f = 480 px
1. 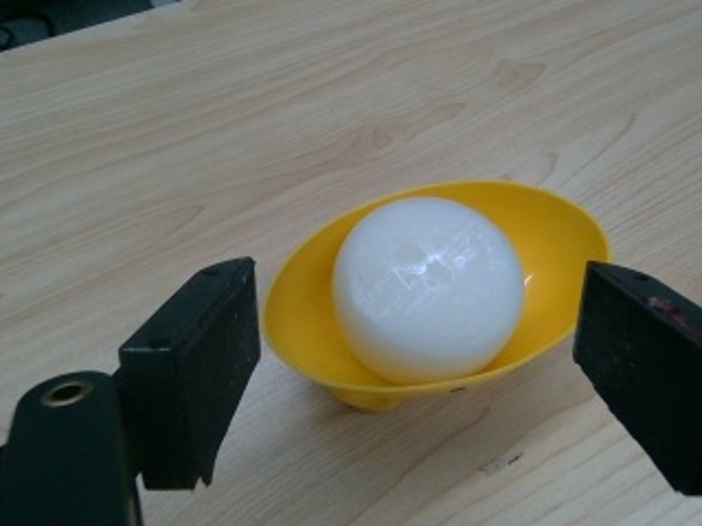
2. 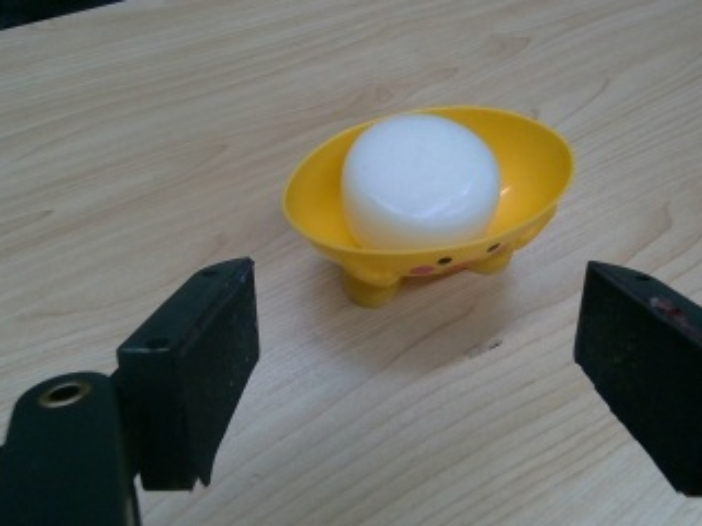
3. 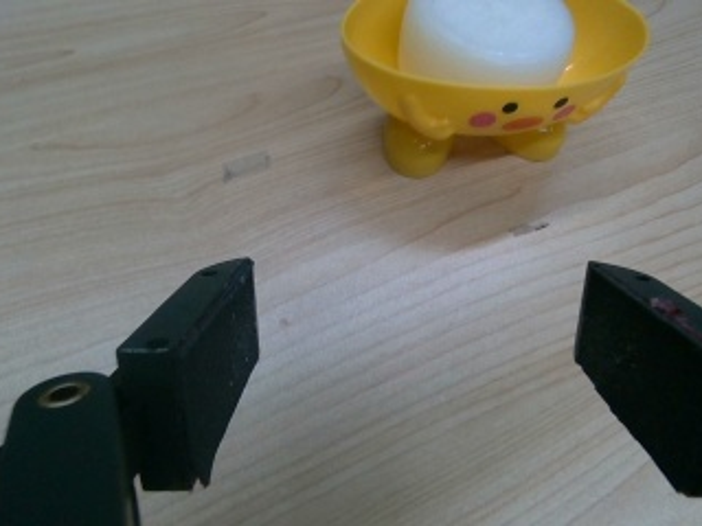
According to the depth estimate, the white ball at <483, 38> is 16.4 centimetres from the camera.
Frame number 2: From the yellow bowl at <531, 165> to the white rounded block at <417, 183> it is 7.0 centimetres.
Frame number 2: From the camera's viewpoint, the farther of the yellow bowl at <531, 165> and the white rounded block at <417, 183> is the yellow bowl.
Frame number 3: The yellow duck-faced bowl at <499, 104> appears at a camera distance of 16.8 centimetres.
